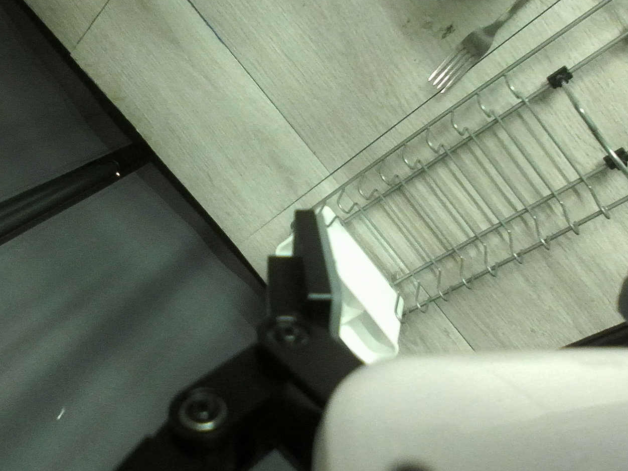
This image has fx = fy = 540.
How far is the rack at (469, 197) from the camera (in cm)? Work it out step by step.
Real span ≈ 16.6 cm
Edges: (491, 78), (591, 220)
Span in pixels = √((591 − 491)² + (220 − 78)²) = 174 px
Depth = focal length × real span ÷ span in pixels = 540 × 16.6 ÷ 174 = 51.5 cm
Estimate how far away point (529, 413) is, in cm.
7.2
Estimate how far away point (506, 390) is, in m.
0.075
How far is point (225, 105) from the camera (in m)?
0.604
